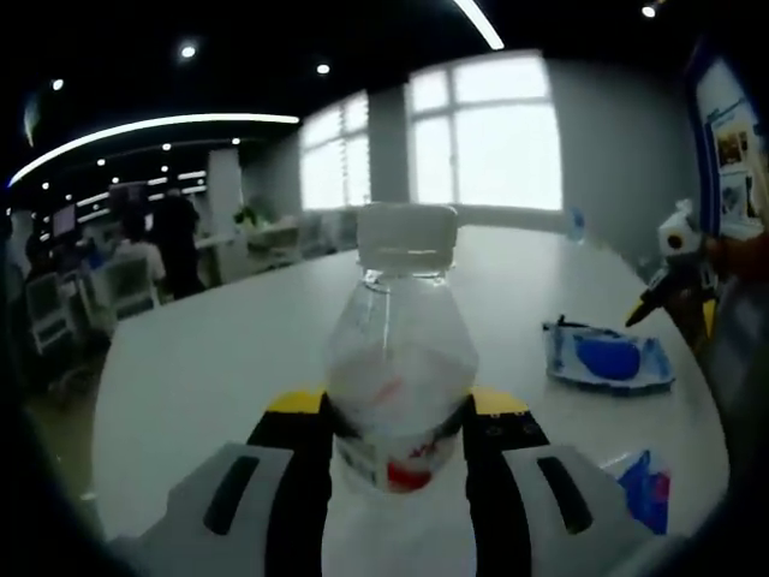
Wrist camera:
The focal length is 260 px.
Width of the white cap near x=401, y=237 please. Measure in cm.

2.0

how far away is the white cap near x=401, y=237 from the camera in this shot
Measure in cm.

7.2

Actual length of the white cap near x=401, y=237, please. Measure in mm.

29

